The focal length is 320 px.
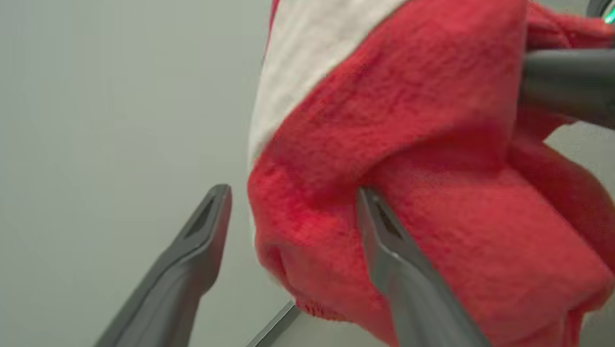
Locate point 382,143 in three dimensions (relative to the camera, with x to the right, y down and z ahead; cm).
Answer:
(2.4, -1.0, 10.2)

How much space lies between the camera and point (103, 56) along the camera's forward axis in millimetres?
412

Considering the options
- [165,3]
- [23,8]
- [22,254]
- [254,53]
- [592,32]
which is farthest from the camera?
[254,53]

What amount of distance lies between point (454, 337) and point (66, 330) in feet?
1.869

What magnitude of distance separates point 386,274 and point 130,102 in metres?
0.473

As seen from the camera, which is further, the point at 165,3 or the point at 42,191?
the point at 165,3

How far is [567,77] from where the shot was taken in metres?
0.098

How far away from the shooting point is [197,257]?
0.247 ft

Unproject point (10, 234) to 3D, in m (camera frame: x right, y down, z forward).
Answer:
(-0.382, 0.079, 0.376)

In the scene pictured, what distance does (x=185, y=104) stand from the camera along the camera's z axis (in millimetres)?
507

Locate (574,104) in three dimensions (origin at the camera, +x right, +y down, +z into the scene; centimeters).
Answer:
(8.2, -2.1, 10.1)

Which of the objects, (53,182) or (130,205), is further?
(130,205)

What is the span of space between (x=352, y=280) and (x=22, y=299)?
50.6cm

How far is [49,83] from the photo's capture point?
374mm

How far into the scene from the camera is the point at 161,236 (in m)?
0.515

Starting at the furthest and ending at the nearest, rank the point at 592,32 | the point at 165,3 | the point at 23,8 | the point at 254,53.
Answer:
the point at 254,53 > the point at 165,3 > the point at 23,8 > the point at 592,32

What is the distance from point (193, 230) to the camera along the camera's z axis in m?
0.086

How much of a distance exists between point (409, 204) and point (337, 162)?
0.028 m

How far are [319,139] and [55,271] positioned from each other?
496 millimetres

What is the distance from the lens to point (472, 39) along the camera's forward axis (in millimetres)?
91

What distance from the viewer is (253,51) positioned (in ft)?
1.888

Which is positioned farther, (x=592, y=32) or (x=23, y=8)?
(x=23, y=8)

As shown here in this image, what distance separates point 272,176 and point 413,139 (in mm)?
49
